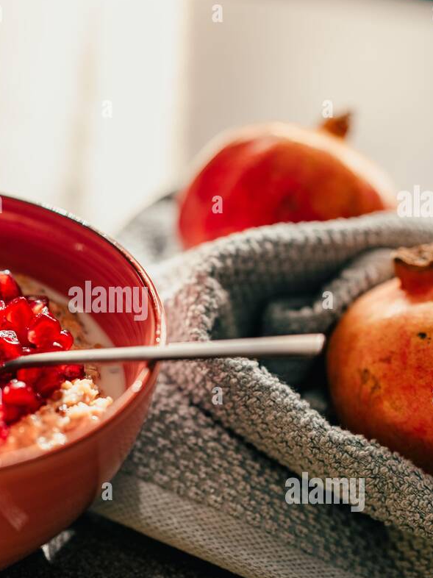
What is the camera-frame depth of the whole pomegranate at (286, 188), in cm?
58.7
